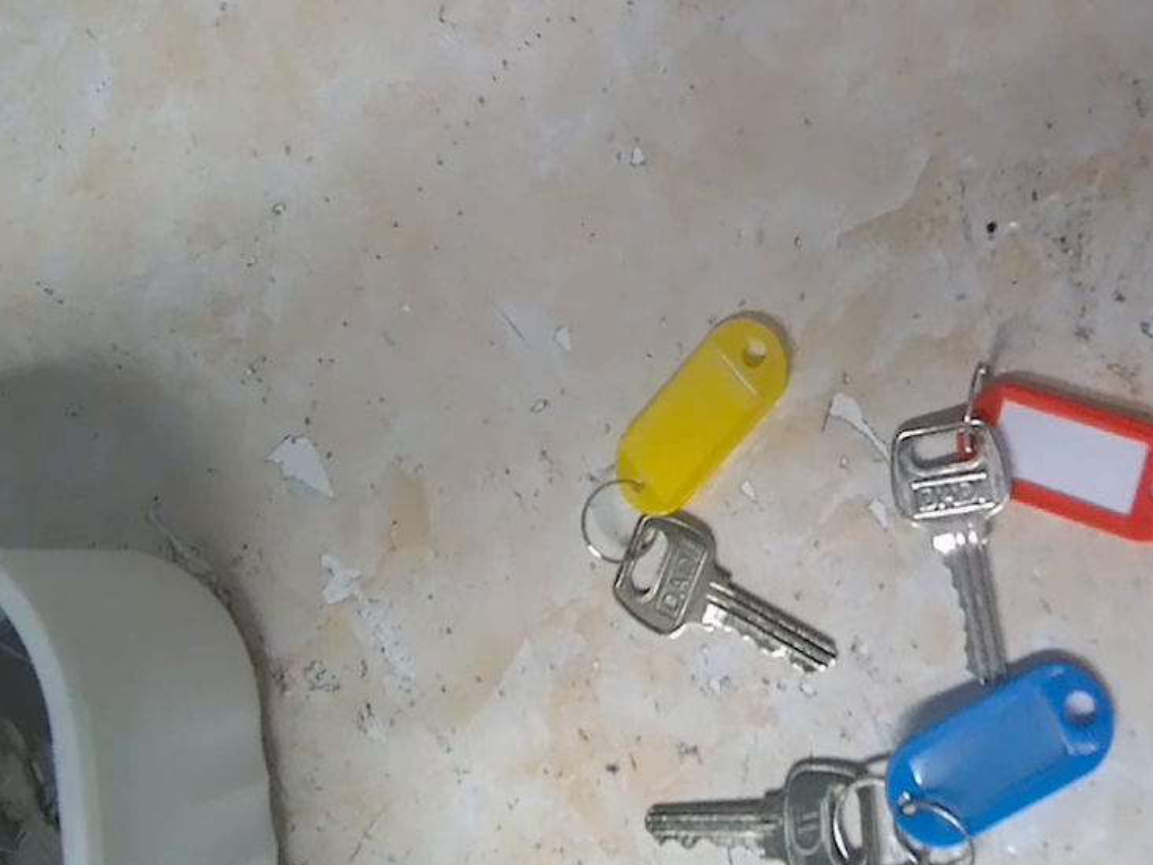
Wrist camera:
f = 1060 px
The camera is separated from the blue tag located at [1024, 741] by 21.4 cm.
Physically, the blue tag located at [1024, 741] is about 4.8 cm in length.
